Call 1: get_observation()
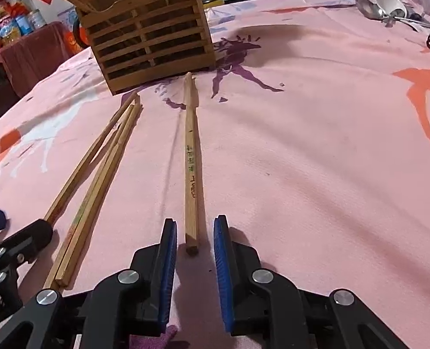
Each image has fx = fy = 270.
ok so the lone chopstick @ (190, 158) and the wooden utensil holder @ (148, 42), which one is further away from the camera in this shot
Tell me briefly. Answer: The wooden utensil holder lies farther out.
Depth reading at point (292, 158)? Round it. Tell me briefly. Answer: I'd say 0.15 metres.
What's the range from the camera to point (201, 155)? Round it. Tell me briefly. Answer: 0.18 metres.
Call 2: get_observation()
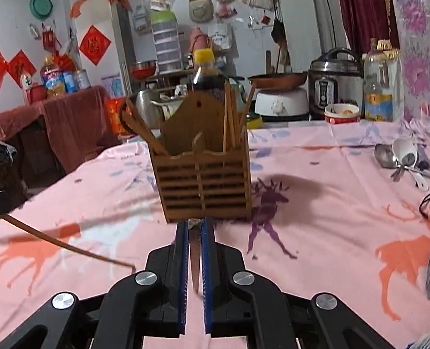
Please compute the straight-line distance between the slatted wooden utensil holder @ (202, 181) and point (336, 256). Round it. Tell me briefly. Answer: It comes to 0.22 metres.
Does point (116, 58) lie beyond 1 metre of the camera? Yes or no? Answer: Yes.
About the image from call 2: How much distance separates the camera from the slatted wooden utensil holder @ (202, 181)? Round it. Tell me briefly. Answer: Somewhere near 0.40 metres.
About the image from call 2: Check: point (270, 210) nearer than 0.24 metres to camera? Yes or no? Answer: No.
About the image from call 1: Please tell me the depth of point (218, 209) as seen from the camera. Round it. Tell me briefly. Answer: Close to 0.14 metres.
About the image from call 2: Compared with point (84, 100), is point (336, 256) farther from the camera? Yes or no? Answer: No.
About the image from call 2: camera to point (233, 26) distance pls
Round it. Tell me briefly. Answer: I'd estimate 2.31 metres.
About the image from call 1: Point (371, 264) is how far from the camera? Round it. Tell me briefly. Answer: Roughly 0.09 metres from the viewpoint.
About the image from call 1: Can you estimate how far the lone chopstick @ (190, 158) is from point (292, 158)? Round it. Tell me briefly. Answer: 0.06 metres
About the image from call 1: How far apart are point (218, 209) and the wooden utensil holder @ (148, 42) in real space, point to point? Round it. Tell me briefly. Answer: Looks like 0.24 metres.
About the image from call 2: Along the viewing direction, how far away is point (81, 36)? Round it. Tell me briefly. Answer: Around 2.30 metres.
